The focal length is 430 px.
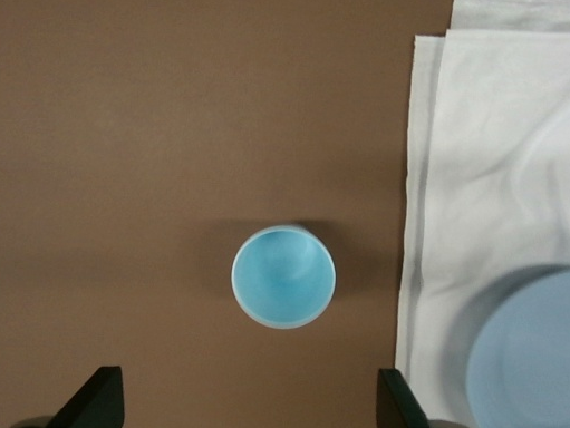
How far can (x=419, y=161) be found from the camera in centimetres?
38.1

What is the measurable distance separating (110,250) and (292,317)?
0.622 feet

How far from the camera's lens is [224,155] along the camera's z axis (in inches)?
15.27

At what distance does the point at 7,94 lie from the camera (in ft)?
1.27

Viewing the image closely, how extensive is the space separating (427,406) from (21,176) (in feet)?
1.45

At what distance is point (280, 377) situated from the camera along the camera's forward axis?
41.3cm

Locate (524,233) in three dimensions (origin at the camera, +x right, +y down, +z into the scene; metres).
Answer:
(0.212, 0.018, 0.384)

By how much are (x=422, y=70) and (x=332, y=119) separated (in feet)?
0.28

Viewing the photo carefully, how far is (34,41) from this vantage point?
0.38 m

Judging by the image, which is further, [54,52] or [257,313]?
[54,52]

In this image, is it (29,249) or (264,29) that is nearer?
(264,29)

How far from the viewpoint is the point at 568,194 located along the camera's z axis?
0.38m

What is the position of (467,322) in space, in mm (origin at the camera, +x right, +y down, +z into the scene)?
(168, 100, 396)

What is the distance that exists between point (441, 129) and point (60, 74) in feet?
1.11

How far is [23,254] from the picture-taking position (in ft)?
1.33

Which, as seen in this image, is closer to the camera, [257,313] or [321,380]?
[257,313]

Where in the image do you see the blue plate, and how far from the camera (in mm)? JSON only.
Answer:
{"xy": [557, 365], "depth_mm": 394}

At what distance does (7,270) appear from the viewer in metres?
0.41
